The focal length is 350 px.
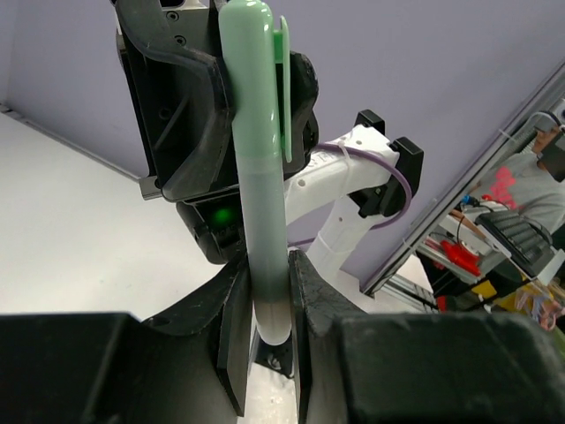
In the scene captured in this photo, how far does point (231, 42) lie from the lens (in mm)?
90

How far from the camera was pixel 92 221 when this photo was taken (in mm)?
662

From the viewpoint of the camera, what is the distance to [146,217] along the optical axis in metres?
0.754

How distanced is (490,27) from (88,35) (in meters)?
0.831

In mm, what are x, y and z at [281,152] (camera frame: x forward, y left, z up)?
(108, 1, 20)

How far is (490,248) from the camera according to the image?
0.872 m

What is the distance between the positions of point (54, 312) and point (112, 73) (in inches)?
21.62

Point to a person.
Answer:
(532, 172)

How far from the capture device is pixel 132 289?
0.592m

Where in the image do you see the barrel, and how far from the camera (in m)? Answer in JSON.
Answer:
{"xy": [260, 185], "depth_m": 0.106}

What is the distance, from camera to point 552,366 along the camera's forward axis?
3.2cm

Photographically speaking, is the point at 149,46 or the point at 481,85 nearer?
the point at 149,46

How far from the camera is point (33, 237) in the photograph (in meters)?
0.571

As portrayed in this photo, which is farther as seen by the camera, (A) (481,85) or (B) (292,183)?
(A) (481,85)

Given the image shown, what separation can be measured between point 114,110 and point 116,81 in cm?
7.0

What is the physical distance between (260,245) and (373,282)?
34.65 inches

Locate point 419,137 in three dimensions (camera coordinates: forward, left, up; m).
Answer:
(0.779, -0.305, 0.180)

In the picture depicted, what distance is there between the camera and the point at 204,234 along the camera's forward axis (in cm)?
29.0

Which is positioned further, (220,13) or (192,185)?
(192,185)
